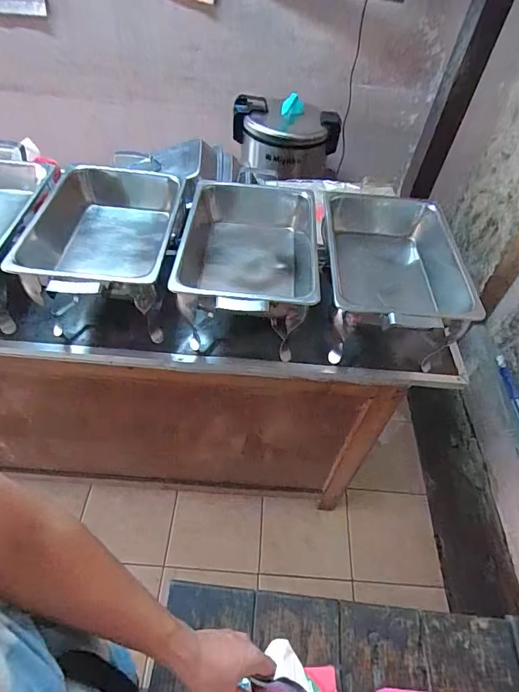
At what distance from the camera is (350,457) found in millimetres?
1119

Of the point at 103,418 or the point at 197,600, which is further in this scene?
the point at 103,418

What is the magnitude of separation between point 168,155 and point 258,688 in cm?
106.7

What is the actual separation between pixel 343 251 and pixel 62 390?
2.362ft

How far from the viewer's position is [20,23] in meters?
1.622

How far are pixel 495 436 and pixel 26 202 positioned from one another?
169.2 centimetres

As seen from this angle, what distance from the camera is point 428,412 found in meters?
1.810

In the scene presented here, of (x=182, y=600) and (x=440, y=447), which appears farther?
(x=440, y=447)

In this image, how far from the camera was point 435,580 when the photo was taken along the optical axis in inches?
51.98

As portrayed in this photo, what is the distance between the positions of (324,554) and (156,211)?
1143 mm

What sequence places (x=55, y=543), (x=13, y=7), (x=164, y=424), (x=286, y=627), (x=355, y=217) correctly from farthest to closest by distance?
(x=13, y=7) > (x=164, y=424) > (x=355, y=217) > (x=286, y=627) > (x=55, y=543)

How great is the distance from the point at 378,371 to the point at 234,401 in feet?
1.061

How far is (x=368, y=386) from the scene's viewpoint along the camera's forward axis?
0.854 meters

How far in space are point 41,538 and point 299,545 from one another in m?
1.103

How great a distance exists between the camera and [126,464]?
1.223 m

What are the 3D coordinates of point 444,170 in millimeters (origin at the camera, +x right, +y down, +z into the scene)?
(912, -864, 2059)

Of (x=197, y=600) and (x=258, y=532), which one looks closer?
(x=197, y=600)

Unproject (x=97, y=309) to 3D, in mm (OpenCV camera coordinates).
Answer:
(-332, -73, 849)

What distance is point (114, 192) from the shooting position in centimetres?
94.2

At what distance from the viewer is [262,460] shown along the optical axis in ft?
3.793

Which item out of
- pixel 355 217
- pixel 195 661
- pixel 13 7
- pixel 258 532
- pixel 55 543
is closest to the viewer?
pixel 55 543

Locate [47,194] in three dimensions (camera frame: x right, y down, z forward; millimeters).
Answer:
(-458, -326, 902)

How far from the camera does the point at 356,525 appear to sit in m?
1.416
